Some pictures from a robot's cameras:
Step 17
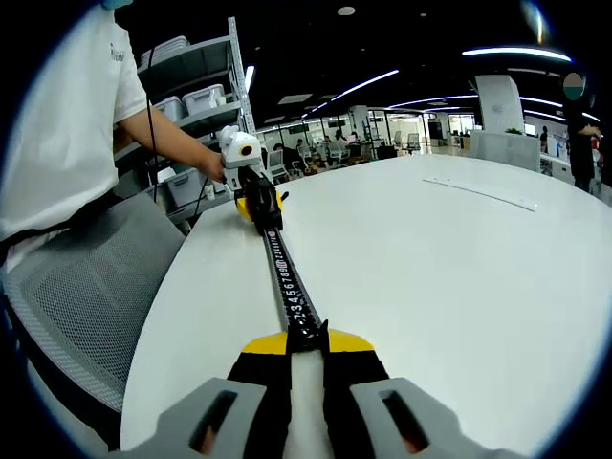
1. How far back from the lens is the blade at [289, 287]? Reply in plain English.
The blade at [289, 287] is at a depth of 0.163 m.
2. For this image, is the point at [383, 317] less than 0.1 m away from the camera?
No.
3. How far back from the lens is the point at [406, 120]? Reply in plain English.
The z-distance from the camera to the point at [406, 120] is 5.017 m.
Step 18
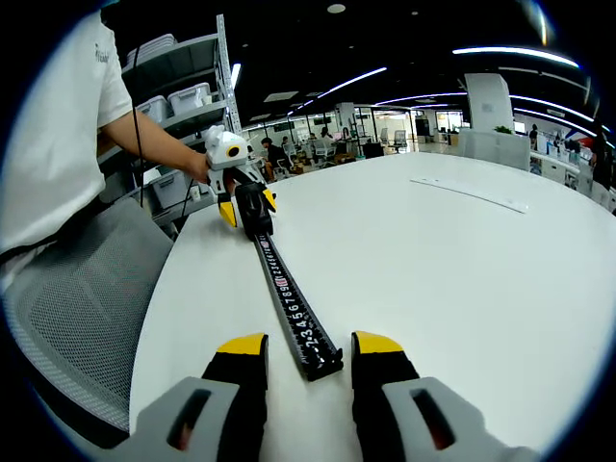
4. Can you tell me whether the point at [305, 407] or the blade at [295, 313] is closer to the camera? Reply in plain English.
Of the two, the point at [305, 407] and the blade at [295, 313], the one nearest the camera is the point at [305, 407].
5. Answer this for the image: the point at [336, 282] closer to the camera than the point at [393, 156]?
Yes.
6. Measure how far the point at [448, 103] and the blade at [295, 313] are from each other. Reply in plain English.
The distance of the point at [448, 103] from the blade at [295, 313] is about 6.957 m.
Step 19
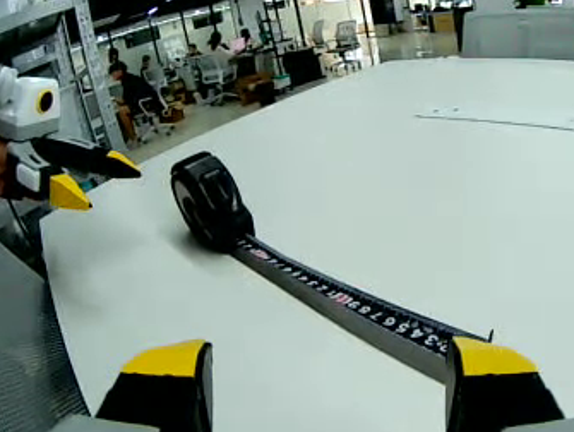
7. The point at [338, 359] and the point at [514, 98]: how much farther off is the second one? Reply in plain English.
The point at [514, 98] sits deeper in the scene than the point at [338, 359], by 0.319 m.
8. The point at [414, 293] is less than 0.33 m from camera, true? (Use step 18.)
Yes.
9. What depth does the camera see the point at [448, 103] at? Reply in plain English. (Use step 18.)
The point at [448, 103] has a depth from the camera of 4.042 m.
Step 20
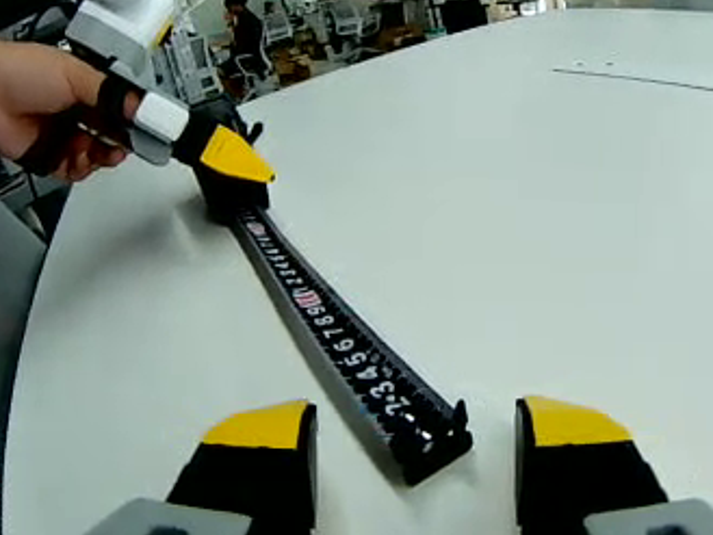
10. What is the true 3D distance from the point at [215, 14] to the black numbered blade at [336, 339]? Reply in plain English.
The Euclidean distance from the point at [215, 14] to the black numbered blade at [336, 339] measures 5.944 m.
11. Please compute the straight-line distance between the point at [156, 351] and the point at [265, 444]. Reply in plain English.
Straight-line distance, the point at [156, 351] to the point at [265, 444]: 0.148 m.
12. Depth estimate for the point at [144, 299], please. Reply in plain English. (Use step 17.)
The distance between the lens and the point at [144, 299] is 0.217 m.
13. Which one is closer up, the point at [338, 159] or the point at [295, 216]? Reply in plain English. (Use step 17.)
Looking at the point at [338, 159] and the point at [295, 216], what sits nearer the lens is the point at [295, 216].
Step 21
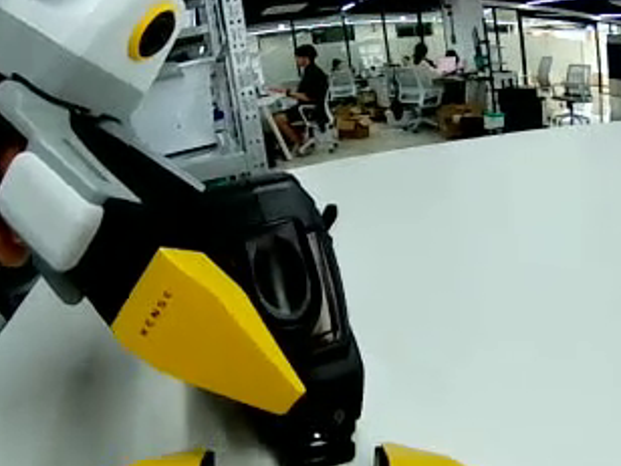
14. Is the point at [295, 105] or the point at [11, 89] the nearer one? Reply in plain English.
The nearer to the camera, of the point at [295, 105] and the point at [11, 89], is the point at [11, 89].
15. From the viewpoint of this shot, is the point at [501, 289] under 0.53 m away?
Yes.
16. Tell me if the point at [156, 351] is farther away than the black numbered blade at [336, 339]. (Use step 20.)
Yes.
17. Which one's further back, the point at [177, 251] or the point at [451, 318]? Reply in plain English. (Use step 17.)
Comparing the point at [177, 251] with the point at [451, 318], the object at greater depth is the point at [177, 251].
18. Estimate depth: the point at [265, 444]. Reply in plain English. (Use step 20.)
The z-distance from the camera to the point at [265, 444] is 0.091 m.
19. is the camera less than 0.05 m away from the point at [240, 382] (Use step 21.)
No.
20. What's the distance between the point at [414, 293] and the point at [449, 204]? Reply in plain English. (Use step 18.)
A string stretched from the point at [414, 293] to the point at [449, 204] would measure 0.232 m.
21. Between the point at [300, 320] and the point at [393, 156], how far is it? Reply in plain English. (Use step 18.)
As the crow flies, the point at [393, 156] to the point at [300, 320] is 0.959 m.
